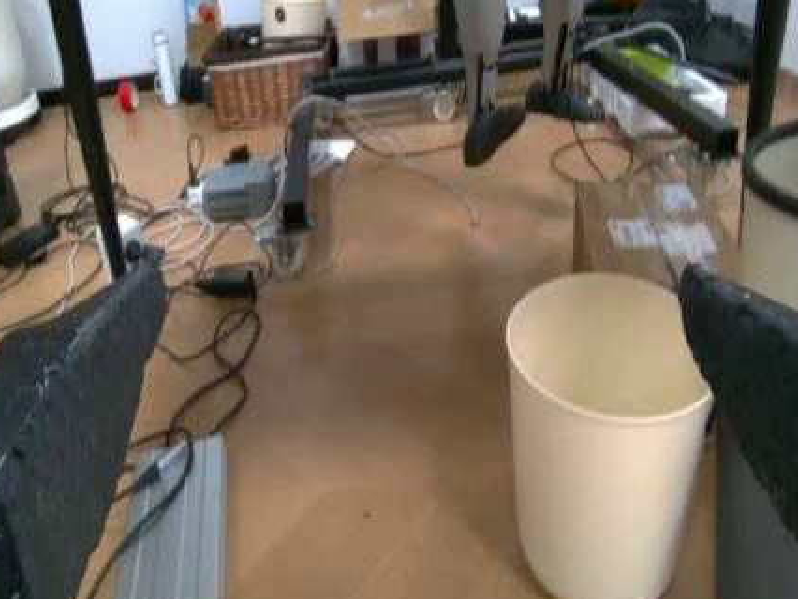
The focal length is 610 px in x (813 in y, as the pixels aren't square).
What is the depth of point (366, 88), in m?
1.921
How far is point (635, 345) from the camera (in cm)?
74.4
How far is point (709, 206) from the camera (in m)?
0.963
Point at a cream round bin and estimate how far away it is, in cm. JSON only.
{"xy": [607, 388], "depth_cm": 77.3}
